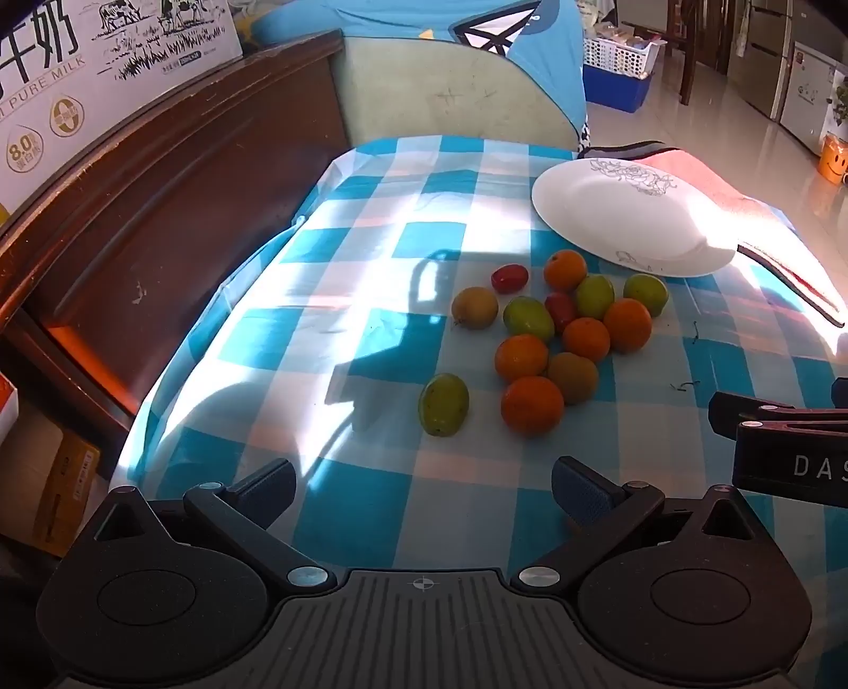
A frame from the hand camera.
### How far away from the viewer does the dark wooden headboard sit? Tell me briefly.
It's roughly 18.4cm from the lens.

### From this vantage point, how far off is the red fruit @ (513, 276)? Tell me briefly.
Estimated at 26.9cm.

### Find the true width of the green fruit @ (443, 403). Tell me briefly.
Looks like 2.7cm.

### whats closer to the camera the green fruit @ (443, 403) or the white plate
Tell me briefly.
the green fruit

